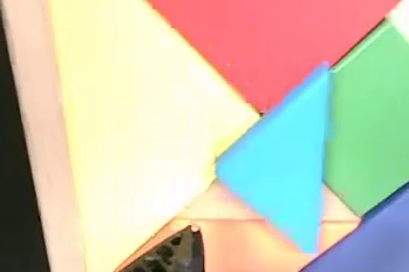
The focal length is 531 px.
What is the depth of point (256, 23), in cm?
11.8
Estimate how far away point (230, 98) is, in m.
0.126
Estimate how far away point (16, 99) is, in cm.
13.0
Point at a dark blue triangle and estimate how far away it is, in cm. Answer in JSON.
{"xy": [392, 247], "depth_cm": 14.7}
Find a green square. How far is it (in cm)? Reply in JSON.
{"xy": [395, 121], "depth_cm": 12.8}
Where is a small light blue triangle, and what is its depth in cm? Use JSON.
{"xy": [281, 160], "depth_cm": 12.4}
